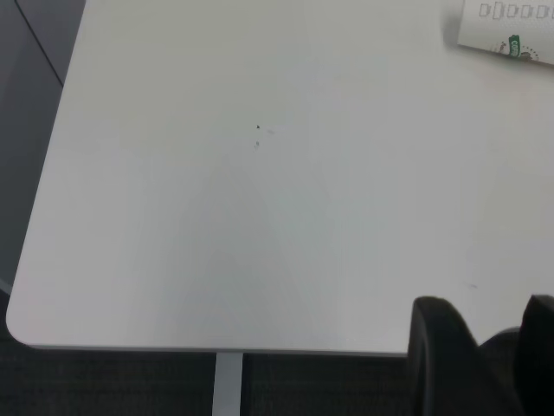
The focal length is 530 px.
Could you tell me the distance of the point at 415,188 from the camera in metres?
0.53

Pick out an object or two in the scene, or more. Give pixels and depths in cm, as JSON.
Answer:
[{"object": "cup", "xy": [511, 30], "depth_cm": 58.6}]

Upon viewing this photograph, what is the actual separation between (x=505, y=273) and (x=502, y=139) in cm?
14.9

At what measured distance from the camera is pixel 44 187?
1.768ft

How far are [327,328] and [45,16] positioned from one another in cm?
83.6

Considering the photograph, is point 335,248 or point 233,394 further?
point 233,394

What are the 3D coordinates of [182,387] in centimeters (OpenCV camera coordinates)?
(-23.0, 39.7, 122.0)

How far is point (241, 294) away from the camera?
48.5 centimetres

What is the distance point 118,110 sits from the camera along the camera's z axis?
0.58m

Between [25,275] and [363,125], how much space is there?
365mm

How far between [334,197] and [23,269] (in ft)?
0.99

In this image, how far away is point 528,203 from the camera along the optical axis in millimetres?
520

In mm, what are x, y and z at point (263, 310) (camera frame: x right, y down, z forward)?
(-17, 87, 478)

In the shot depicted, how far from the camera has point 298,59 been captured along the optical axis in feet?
1.99

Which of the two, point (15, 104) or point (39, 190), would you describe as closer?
point (39, 190)

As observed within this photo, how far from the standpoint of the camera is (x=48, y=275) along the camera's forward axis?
0.50 m

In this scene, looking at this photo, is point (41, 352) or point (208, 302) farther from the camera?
point (41, 352)

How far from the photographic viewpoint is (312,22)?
0.63 m
